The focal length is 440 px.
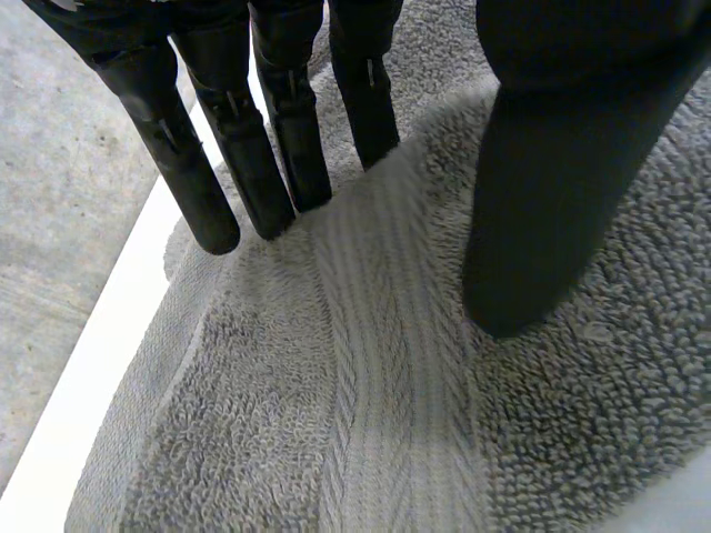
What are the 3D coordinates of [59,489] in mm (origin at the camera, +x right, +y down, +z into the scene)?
(-251, 185, 365)

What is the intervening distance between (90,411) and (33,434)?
0.10 metres

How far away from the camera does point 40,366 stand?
453 mm

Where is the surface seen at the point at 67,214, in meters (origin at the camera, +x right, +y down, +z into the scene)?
(-0.333, -0.064, 0.498)

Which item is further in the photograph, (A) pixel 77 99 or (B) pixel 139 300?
(A) pixel 77 99

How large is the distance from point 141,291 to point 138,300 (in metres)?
0.01

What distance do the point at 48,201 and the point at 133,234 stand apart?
93 mm

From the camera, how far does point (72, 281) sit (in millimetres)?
490

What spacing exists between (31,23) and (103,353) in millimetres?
404

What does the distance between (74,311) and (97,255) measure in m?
0.07

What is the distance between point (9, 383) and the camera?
1.416 ft

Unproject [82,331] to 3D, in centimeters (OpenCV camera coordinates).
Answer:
(-30.8, 6.9, 48.6)

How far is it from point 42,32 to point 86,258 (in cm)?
27.6

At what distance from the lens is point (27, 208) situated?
0.47 meters

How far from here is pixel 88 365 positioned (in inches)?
16.92

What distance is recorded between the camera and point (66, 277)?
48.6 centimetres

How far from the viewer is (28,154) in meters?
0.48

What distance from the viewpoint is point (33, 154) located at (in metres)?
0.48

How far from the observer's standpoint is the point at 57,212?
0.49m
